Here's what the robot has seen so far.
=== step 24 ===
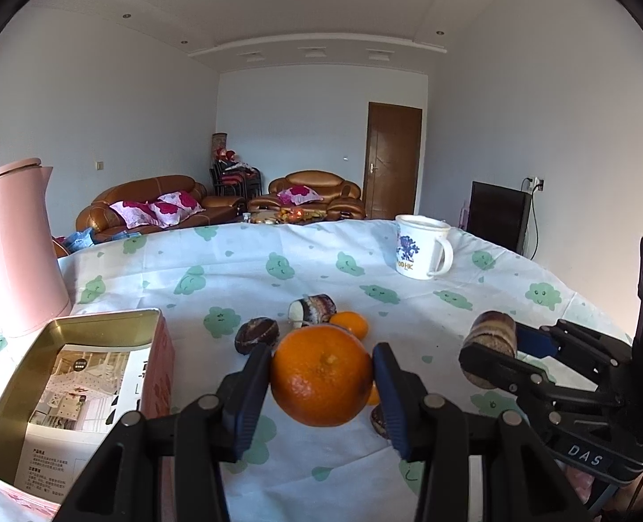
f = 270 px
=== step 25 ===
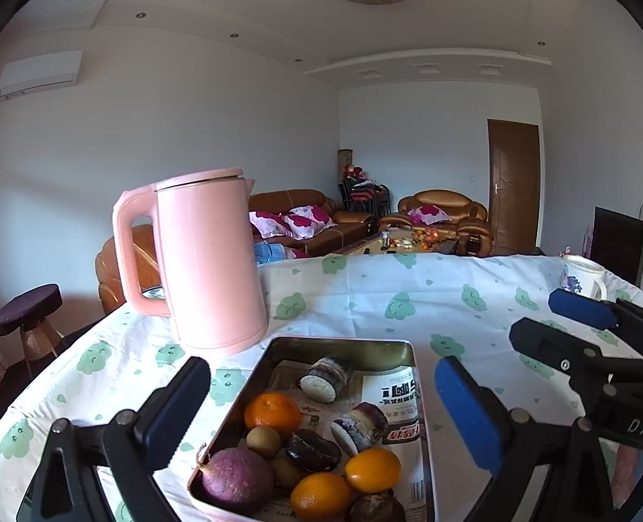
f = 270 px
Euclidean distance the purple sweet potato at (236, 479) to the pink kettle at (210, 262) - 0.8 ft
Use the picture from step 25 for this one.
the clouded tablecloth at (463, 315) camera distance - 1.3 ft
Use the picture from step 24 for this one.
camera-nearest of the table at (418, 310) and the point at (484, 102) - the table at (418, 310)
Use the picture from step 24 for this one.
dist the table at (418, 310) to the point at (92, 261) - 1.7 ft
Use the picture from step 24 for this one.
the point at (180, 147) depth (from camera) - 10.9 ft
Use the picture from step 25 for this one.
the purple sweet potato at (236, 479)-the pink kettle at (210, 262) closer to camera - the purple sweet potato
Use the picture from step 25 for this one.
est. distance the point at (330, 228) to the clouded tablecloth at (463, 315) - 9.4 ft
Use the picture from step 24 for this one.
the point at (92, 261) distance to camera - 1.1 ft
